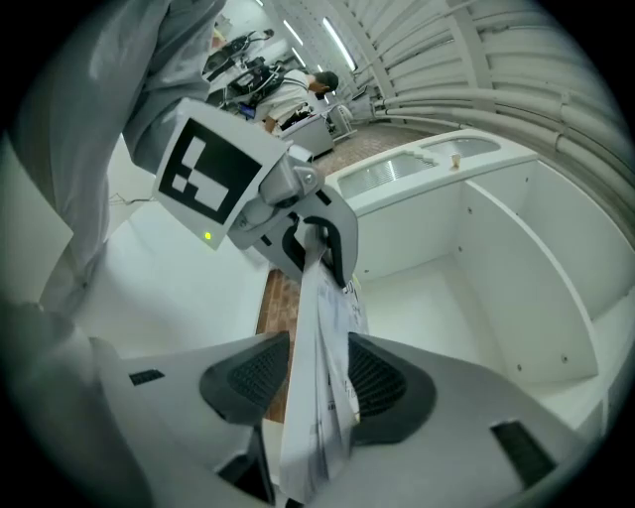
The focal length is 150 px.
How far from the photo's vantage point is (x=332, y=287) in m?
0.158

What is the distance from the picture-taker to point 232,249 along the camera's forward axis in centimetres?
67.5

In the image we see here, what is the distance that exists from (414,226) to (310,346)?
29.5cm

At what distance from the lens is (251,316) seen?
60.3 centimetres

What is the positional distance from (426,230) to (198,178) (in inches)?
14.50

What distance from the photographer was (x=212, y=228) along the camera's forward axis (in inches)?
3.58

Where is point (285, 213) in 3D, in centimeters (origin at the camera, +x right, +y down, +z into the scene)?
(-2.8, -3.5, 12.2)

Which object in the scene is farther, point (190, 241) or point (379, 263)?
point (190, 241)

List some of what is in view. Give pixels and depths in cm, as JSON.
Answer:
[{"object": "book", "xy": [319, 326], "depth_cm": 10.9}]

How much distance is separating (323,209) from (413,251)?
0.297 metres

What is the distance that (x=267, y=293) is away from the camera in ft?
2.593

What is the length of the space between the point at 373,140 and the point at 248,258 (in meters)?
1.963

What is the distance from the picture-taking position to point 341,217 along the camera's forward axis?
5.13 inches

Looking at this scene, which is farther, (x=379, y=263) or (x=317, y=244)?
(x=379, y=263)

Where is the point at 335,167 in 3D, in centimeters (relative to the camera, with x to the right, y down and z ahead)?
(19.1, -94.6, 144.7)

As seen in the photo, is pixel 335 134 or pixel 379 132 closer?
pixel 379 132

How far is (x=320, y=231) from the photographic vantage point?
0.566 ft

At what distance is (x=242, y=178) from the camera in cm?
7.6
